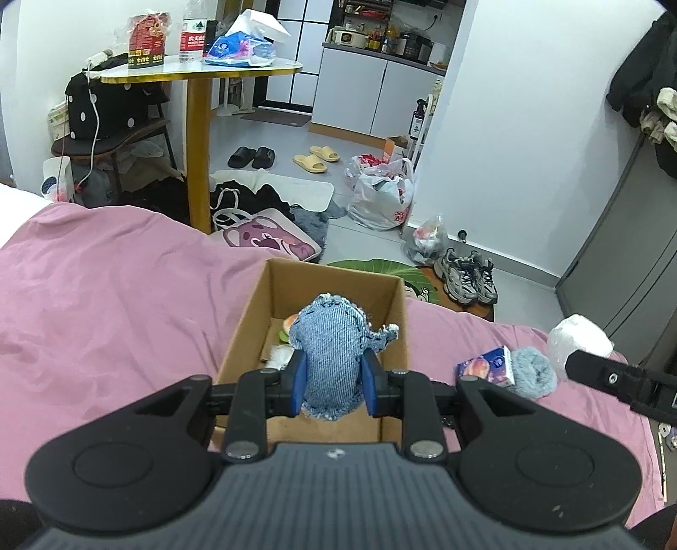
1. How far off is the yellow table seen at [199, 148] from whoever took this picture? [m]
0.807 meters
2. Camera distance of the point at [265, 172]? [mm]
1606 millimeters
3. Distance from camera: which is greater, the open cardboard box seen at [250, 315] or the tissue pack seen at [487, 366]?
The tissue pack
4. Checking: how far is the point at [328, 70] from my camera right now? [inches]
76.5 inches
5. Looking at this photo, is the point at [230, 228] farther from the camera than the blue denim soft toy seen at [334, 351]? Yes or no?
Yes
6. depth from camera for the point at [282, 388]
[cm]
10.0 centimeters
